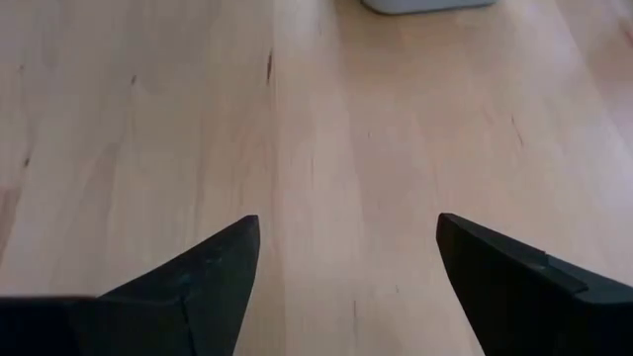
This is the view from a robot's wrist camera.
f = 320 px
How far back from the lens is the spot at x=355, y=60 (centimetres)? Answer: Somewhere near 23.0 centimetres.
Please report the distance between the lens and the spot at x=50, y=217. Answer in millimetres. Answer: The camera is 172 millimetres from the spot at x=50, y=217.
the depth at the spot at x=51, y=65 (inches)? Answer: Estimated at 8.1 inches.
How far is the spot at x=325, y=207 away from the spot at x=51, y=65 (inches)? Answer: About 7.9 inches.
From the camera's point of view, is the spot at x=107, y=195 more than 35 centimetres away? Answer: no
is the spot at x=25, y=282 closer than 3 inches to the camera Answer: no
